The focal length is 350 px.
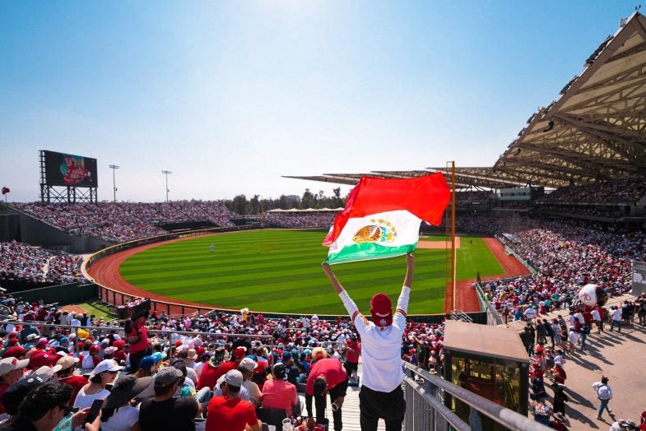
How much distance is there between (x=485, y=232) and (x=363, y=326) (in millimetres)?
63767

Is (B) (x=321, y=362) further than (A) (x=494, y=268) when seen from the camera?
No

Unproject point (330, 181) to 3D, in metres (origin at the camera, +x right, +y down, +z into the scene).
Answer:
(1.48, -6.61, 68.09)

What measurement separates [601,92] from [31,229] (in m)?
59.3

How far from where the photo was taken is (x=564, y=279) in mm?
21134

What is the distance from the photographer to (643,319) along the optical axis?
13.6 metres

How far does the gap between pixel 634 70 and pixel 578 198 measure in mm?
30055

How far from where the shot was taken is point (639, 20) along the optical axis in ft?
44.1

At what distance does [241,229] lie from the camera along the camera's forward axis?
72.2m

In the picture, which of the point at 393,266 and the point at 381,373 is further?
the point at 393,266

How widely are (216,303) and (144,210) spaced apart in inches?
2008

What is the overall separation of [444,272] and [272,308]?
15.5m

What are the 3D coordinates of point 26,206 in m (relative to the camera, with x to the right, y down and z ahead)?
(-39.65, -1.15, 47.79)

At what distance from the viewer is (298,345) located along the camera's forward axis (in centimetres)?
1175

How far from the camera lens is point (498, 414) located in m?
1.28

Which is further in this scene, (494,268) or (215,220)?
(215,220)

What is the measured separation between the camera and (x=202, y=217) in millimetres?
73406

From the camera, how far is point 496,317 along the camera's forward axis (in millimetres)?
14706

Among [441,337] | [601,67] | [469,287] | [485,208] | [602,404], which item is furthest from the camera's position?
[485,208]

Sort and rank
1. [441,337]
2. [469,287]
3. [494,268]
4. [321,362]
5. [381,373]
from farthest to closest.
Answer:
[494,268] > [469,287] > [441,337] > [321,362] > [381,373]

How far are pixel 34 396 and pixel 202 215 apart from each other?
75179 mm

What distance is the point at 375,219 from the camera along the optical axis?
7.09m

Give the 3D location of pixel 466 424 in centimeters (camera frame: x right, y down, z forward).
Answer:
(67, 98, 164)
